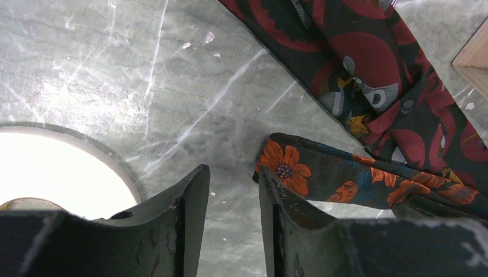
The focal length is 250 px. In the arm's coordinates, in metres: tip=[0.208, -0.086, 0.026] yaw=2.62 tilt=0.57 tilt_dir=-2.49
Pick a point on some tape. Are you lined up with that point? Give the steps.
Tape: pixel (56, 170)
Spot straight below the gripper: (227, 156)
Offset right in the image ≈ -0.099 m
Offset up in the image ≈ 0.003 m
Image right, in the arm's axes = (cos(yaw), sin(yaw)) = (cos(2.62), sin(2.62)) = (-0.867, 0.498)
Image up, in the arm's axes = (-sin(yaw), cos(yaw)) = (-0.498, -0.867)
Move = offset right × image right + offset up × image up = -0.099 × (-0.867, 0.498) + 0.003 × (-0.498, -0.867) = (0.084, -0.052) m
New position = tip + move = (0.208, -0.086) + (0.084, -0.052) = (0.292, -0.138) m
Distance to move = √(0.084² + (-0.052)²) = 0.099 m
Lined up (within 0.02 m)? 0.099 ≥ 0.02, so no
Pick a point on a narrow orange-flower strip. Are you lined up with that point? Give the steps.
Narrow orange-flower strip: pixel (292, 171)
Spot straight below the gripper: (227, 156)
Offset right in the image ≈ 0.038 m
Offset up in the image ≈ -0.006 m
Image right, in the arm's axes = (cos(yaw), sin(yaw)) = (cos(2.62), sin(2.62)) = (-0.867, 0.498)
Image up, in the arm's axes = (-sin(yaw), cos(yaw)) = (-0.498, -0.867)
Move = offset right × image right + offset up × image up = 0.038 × (-0.867, 0.498) + (-0.006) × (-0.498, -0.867) = (-0.030, 0.024) m
New position = tip + move = (0.208, -0.086) + (-0.030, 0.024) = (0.178, -0.062) m
Distance to move = √((-0.030)² + 0.024²) = 0.038 m
Lined up (within 0.02 m)? 0.038 ≥ 0.02, so no
